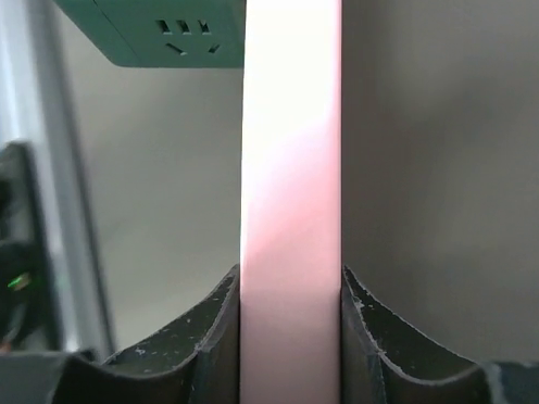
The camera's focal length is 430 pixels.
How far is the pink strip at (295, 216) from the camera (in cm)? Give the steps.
Physical size ≈ 2.6 cm
Endpoints: (241, 216), (339, 217)
Size in pixels = sqrt((339 - 241)^2 + (217 - 216)^2) = 98 px
Depth = focal length * physical size / size in pixels = 430 * 2.6 / 98 = 11.4 cm
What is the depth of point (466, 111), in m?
0.137
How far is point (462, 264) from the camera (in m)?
0.135
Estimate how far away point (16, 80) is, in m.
0.309
